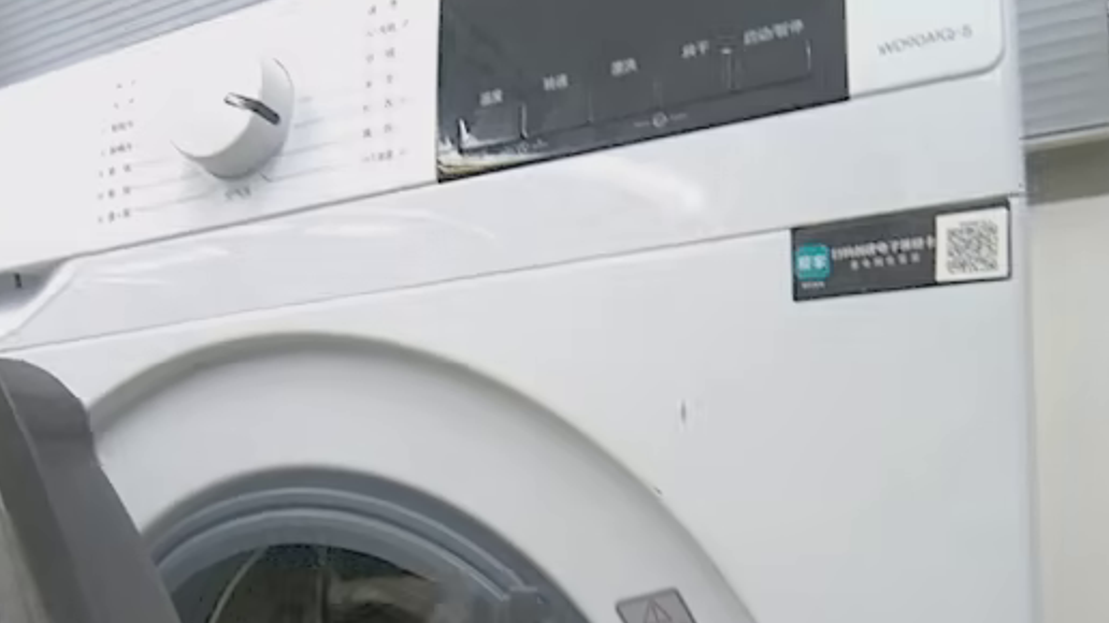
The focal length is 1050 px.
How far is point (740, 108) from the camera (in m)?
0.34
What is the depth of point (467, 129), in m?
0.39
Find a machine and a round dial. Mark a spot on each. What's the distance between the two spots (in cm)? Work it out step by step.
Machine: at (463, 291), depth ≈ 39.2 cm
Round dial: at (235, 112), depth ≈ 41.5 cm
Offset across the image ≈ 11.8 cm
Depth offset = 41.5 - 39.2 = 2.3 cm
Straight-line distance = √(offset across the image² + depth offset²) = √(11.8² + 2.3²) = 12.0 cm
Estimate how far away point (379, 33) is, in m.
0.41
